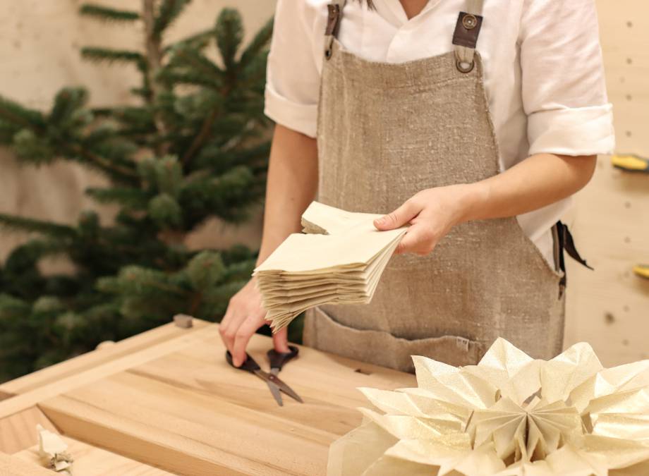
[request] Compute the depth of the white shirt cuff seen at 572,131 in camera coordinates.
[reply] It's about 182.1 centimetres away.
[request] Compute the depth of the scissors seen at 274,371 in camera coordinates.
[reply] It's about 190.6 centimetres away.
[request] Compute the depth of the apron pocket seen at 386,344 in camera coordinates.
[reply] It's about 200.6 centimetres away.
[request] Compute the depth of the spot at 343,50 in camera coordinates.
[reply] It's about 193.6 centimetres away.
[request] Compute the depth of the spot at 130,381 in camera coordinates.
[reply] It's about 189.4 centimetres away.
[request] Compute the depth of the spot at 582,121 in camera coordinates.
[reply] It's about 181.8 centimetres away.
